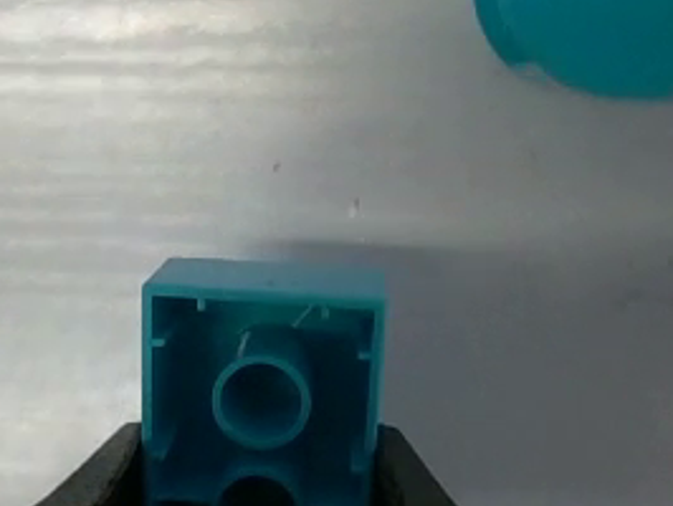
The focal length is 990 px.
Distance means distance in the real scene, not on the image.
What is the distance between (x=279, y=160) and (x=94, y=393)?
5.4 centimetres

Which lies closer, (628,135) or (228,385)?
(228,385)

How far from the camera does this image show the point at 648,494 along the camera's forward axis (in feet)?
0.579

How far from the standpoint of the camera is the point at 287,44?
0.167 meters

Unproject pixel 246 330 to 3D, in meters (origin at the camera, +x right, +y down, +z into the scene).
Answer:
(-0.012, 0.010, 0.127)

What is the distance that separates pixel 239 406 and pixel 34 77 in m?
0.079

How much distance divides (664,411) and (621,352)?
13mm

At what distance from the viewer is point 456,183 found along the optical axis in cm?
16.9

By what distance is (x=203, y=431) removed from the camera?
128mm

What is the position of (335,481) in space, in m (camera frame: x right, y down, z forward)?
(0.000, 0.030, 0.127)

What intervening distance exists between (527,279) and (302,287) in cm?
6.2

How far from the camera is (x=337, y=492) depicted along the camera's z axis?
4.98 inches

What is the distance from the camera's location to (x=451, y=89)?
16.7 cm

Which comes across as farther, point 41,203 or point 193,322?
point 41,203

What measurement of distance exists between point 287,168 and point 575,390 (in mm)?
64

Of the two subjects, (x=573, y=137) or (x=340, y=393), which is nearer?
(x=340, y=393)

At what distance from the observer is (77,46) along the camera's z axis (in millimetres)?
169

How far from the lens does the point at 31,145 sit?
0.172 meters

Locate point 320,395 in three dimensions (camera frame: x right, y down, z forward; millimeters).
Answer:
(-2, 18, 127)

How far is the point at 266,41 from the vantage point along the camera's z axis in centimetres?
16.7
